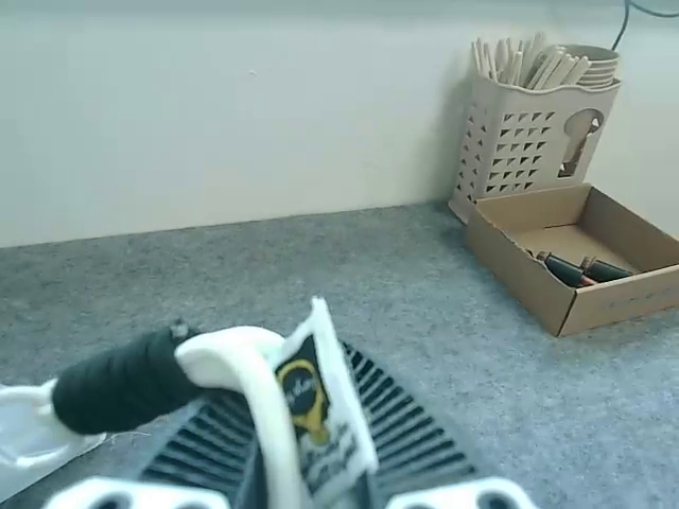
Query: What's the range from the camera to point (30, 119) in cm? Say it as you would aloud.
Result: Forty-one centimetres.
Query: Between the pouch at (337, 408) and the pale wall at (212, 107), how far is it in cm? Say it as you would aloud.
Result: Forty-two centimetres.
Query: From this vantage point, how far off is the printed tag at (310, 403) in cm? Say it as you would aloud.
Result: Ten centimetres.
